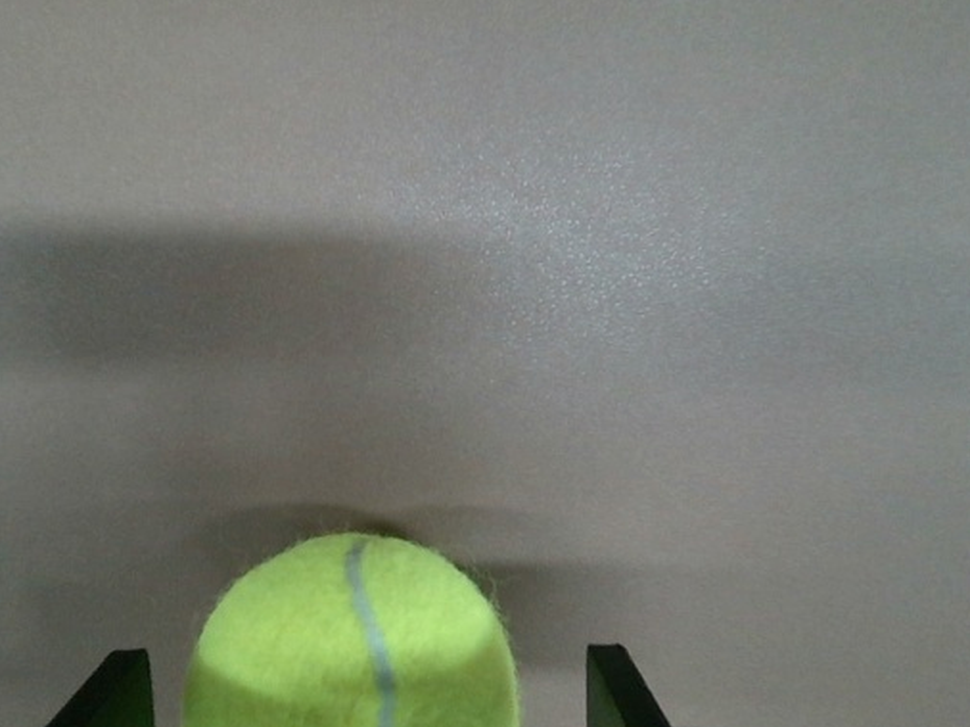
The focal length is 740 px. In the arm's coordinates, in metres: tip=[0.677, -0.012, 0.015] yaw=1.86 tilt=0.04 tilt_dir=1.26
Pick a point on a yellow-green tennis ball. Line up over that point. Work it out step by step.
Yellow-green tennis ball: at (353, 695)
Going straight down, the gripper lands at: (369, 660)
Offset right in the image ≈ -0.002 m
Offset up in the image ≈ 0.010 m, ignoring height (the point only appears below the landing spot because of the viewpoint)
Image right, in the arm's axes = (cos(yaw), sin(yaw)) = (cos(1.86), sin(1.86)) = (-0.285, 0.958)
Image up, in the arm's axes = (-sin(yaw), cos(yaw)) = (-0.958, -0.285)
Move = offset right * image right + offset up * image up = -0.002 * (-0.285, 0.958) + 0.010 * (-0.958, -0.285) = (-0.009, -0.005) m
New position = tip + move = (0.677, -0.012) + (-0.009, -0.005) = (0.668, -0.017) m
Distance to move = sqrt((-0.009)^2 + (-0.005)^2) = 0.010 m
Lined up before moving (within 0.02 m)? 0.010 < 0.02, so yes
